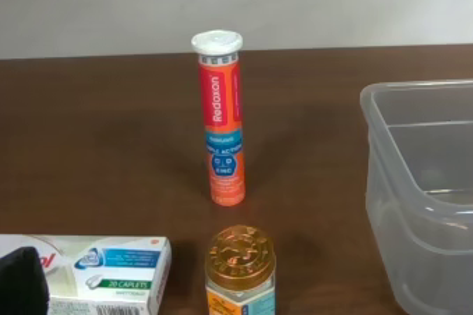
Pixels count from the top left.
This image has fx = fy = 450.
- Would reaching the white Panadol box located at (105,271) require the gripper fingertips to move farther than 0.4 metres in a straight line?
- no
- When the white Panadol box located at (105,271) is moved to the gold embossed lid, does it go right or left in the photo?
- right
